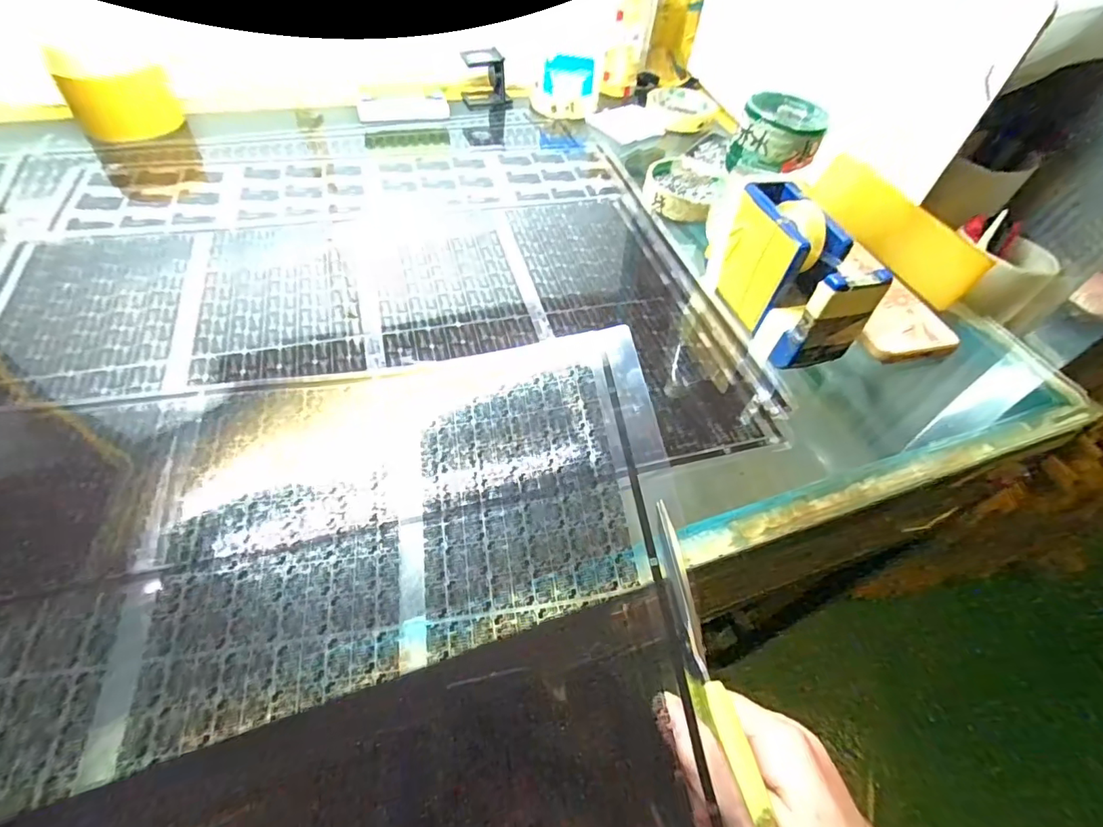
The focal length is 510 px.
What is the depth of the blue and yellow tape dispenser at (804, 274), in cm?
36.7
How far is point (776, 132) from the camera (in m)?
0.384
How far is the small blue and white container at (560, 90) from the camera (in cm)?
60.1
